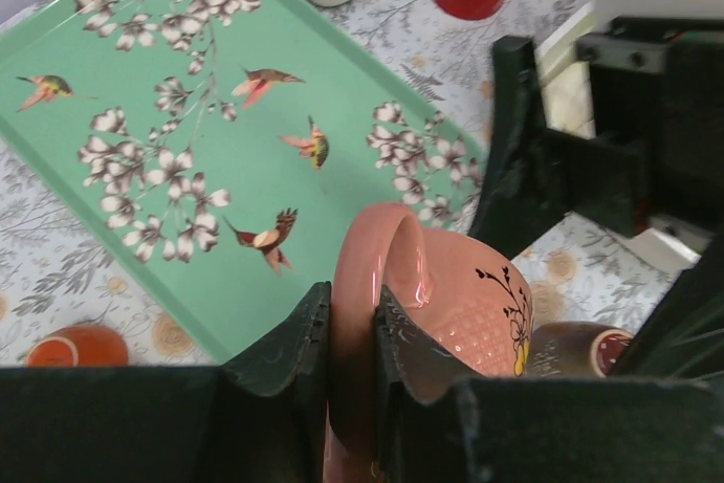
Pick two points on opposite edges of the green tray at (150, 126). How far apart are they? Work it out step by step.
True span ≈ 31.7 cm
Opposite edges: (102, 242), (333, 26)
Apparent span = √((333 − 102)² + (242 − 26)²) = 316 px
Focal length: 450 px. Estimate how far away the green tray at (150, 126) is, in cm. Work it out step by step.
Depth = focal length × true span ÷ apparent span = 450 × 31.7 ÷ 316 = 45.1 cm
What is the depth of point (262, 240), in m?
0.409
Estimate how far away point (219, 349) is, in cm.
37.7
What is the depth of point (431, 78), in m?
0.474
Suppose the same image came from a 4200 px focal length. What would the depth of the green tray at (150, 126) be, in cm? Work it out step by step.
Depth = focal length × true span ÷ apparent span = 4200 × 31.7 ÷ 316 = 421.3 cm
